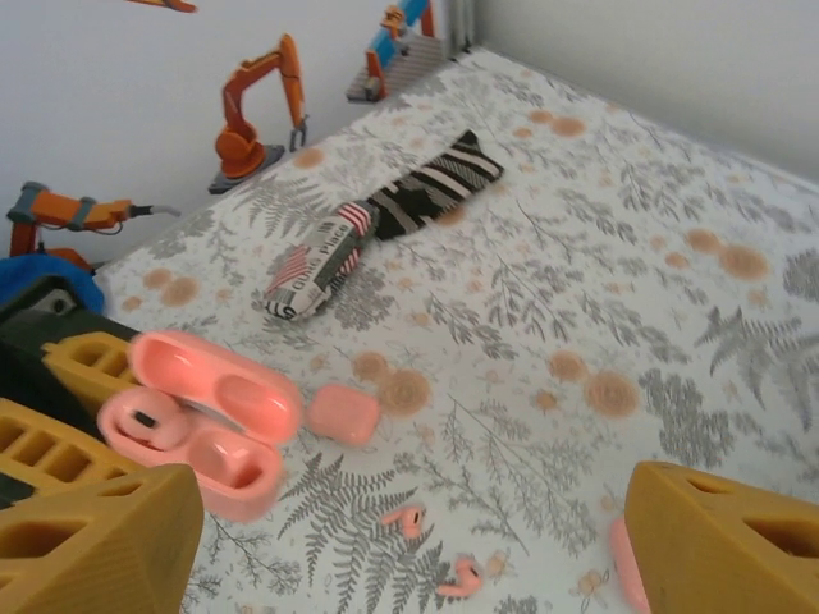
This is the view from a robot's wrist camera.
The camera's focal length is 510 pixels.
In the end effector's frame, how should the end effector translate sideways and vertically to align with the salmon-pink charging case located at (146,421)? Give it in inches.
left 3.2; down 1.1

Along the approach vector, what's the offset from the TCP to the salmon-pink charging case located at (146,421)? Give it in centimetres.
5.3

